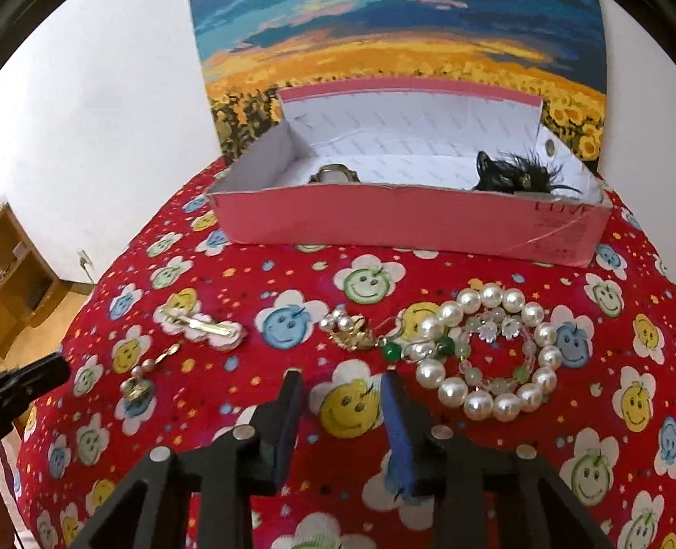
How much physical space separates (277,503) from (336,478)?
0.03 metres

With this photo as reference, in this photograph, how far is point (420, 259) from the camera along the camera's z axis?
0.17 metres

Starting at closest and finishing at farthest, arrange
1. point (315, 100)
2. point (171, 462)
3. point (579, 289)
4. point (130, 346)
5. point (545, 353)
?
point (171, 462), point (545, 353), point (579, 289), point (130, 346), point (315, 100)

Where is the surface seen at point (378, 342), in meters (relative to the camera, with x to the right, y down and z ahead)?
(0.020, 0.034, 0.138)

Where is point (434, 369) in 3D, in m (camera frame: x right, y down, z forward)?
(0.042, 0.041, 0.116)

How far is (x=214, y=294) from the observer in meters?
0.18

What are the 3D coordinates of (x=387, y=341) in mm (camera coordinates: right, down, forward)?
(25, 33, 139)

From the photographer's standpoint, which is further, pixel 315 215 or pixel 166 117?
pixel 166 117

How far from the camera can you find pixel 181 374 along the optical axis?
0.472ft

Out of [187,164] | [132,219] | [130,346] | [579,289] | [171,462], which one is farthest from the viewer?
[132,219]

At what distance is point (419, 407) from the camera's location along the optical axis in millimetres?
86

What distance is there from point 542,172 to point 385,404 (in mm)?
189

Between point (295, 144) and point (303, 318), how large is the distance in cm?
24.0

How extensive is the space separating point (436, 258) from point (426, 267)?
0.01 metres

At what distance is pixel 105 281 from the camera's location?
0.750 feet

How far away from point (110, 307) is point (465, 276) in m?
0.29

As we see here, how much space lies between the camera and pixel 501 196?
13.2 cm

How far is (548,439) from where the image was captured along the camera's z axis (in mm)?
86

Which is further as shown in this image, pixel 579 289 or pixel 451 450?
pixel 579 289

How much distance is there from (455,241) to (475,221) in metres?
0.02

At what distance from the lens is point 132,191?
0.54 metres

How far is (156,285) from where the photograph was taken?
0.671 feet

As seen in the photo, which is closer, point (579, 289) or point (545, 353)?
point (545, 353)
